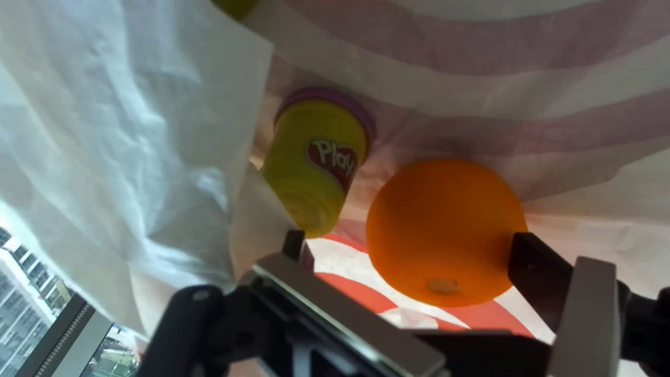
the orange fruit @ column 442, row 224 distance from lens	15.7 cm
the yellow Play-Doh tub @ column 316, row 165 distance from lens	15.4 cm
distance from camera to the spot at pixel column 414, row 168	17.7 cm
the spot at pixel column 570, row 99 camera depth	14.8 cm
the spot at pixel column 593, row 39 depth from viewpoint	13.2 cm
